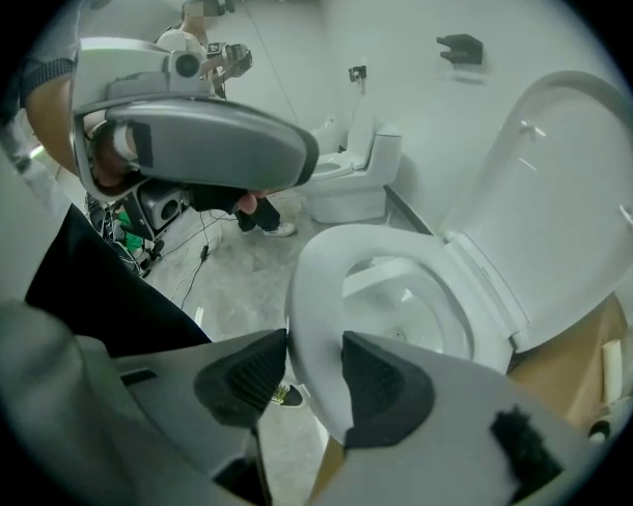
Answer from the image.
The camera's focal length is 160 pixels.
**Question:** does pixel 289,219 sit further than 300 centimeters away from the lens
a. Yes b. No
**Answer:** b. No

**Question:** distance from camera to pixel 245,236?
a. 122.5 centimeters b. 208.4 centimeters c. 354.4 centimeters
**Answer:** a. 122.5 centimeters

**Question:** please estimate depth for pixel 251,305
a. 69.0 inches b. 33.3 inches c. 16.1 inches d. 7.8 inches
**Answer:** b. 33.3 inches

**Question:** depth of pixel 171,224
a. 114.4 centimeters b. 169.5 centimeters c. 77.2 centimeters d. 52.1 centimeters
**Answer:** b. 169.5 centimeters

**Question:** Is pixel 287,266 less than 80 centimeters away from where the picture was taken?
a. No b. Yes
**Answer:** a. No

